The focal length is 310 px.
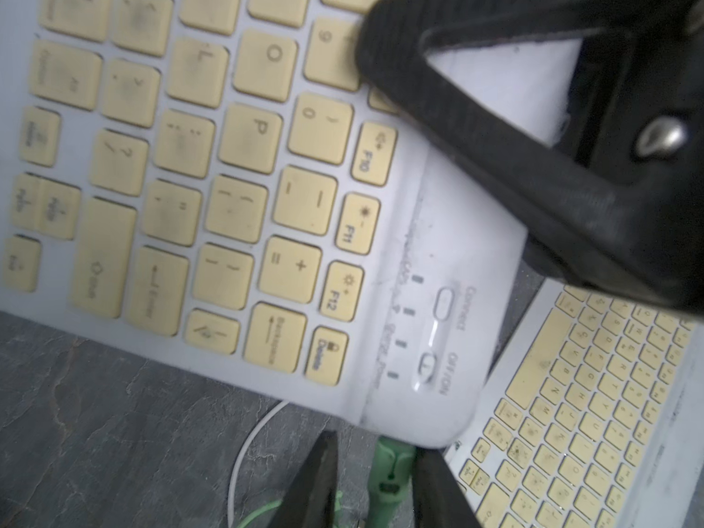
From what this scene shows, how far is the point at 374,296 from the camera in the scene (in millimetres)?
79

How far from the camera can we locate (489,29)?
2.46 inches

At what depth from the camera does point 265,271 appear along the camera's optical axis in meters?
0.082

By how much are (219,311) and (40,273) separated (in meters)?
0.051

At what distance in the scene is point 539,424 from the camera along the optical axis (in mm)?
227

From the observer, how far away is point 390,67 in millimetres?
65

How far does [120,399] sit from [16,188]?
9.25 inches

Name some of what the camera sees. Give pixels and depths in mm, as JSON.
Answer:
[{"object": "green plug", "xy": [389, 485], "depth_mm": 83}]

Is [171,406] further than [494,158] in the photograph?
Yes

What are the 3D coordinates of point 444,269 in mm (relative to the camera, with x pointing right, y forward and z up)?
(23, 75, -1)

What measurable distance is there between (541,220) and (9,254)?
0.136m

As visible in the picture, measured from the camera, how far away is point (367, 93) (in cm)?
7.5

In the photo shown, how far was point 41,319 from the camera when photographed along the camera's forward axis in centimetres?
9.3

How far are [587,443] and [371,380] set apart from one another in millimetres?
240

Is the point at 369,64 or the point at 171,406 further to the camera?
the point at 171,406

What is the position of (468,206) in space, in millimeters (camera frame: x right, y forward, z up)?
(28, 73, 13)

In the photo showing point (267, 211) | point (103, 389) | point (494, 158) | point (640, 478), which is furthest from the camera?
point (103, 389)

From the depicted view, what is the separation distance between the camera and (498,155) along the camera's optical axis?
59mm
